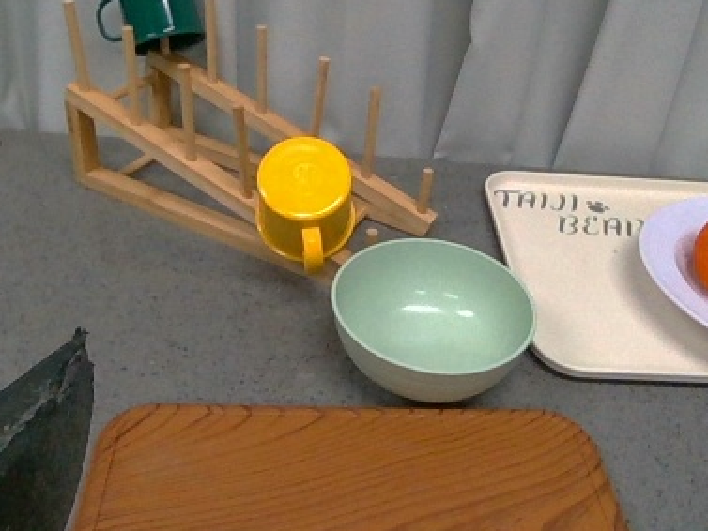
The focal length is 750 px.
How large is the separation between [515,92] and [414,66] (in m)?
0.11

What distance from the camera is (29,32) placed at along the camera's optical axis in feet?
2.37

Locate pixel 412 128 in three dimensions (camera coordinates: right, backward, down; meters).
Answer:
(0.059, -0.763, -0.140)

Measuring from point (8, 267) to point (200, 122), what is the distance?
0.25 meters

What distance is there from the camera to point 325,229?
0.54 metres

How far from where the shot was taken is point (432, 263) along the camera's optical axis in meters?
0.56

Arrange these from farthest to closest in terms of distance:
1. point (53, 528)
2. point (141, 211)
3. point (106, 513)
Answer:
point (141, 211), point (106, 513), point (53, 528)

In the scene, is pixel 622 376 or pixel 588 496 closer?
pixel 588 496

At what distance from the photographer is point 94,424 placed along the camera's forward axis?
46.5 cm

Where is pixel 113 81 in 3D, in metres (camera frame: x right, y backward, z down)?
(-0.243, -0.740, -0.186)

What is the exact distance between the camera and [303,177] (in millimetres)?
531

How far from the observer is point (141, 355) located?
52.2cm

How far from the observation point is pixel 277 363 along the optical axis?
1.733 ft

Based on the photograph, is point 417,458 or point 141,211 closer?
point 417,458

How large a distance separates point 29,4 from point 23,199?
195 millimetres

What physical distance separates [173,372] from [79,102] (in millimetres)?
283

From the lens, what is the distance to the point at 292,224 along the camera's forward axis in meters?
0.53

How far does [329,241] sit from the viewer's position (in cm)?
55.9

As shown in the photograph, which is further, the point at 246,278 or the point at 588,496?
the point at 246,278

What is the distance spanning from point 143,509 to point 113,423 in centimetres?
7.0

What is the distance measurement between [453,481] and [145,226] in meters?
0.36

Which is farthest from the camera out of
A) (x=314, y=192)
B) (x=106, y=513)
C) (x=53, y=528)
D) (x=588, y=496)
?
(x=314, y=192)

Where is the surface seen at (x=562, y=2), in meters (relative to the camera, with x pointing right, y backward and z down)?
(0.195, -0.698, -0.247)
